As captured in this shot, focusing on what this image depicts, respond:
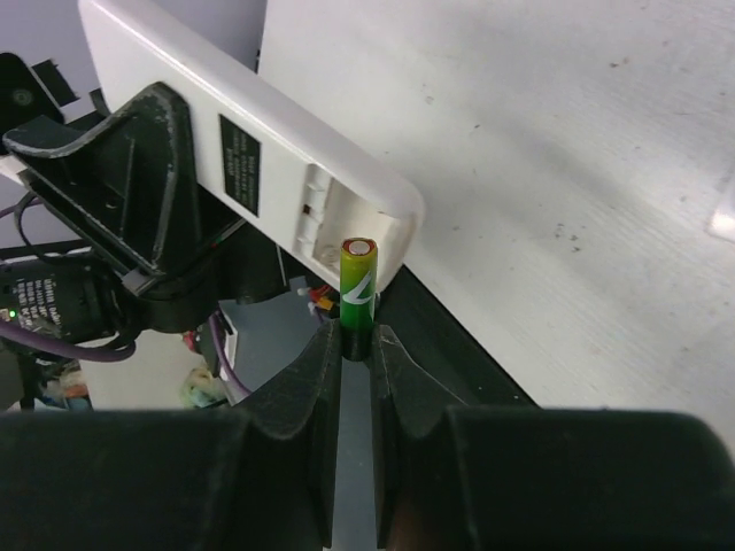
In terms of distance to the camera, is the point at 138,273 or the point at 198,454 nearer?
the point at 198,454

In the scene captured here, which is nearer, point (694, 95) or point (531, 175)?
point (694, 95)

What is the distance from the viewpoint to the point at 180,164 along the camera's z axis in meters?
0.161

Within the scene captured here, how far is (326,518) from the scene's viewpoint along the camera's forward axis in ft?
0.230

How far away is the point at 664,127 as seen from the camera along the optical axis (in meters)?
0.237

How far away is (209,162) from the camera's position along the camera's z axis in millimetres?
159

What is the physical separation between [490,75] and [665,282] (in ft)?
0.576

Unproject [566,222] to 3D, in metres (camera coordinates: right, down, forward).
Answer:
(0.130, -0.033, 0.290)

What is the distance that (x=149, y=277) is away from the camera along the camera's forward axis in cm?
20.1

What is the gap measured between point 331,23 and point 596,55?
10.76 inches

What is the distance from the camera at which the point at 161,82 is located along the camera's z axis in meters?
0.145

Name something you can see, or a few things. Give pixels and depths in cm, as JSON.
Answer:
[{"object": "green battery", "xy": [358, 276], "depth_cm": 11.9}]

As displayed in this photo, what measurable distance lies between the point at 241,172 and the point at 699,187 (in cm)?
22.7

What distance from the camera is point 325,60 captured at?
456 millimetres

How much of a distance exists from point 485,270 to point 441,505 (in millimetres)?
325

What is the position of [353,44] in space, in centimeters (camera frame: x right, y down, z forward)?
(-1.1, -21.4, 41.9)

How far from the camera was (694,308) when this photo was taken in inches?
9.51

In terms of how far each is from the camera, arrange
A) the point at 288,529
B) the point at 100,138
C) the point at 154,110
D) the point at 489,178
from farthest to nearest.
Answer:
the point at 489,178 > the point at 100,138 > the point at 154,110 > the point at 288,529
